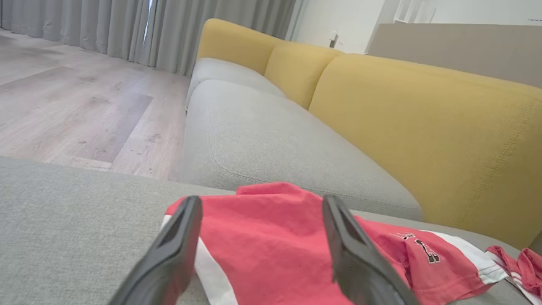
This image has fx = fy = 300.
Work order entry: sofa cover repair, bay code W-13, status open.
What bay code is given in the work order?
W-13
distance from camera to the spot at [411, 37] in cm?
approximately 154.8 cm
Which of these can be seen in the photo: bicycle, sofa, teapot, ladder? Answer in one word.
Sofa
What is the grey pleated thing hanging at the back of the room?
It is a curtain.
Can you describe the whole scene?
A red and white piece of fabric lies on a grey sofa with yellow back cushions, and two dark gripper fingers reach in from the bottom. Behind the sofa there is a light wood-look floor, with grey curtains along the far side of the room.
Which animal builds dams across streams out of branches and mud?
The beaver
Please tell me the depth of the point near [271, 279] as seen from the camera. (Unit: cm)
approximately 21.5 cm
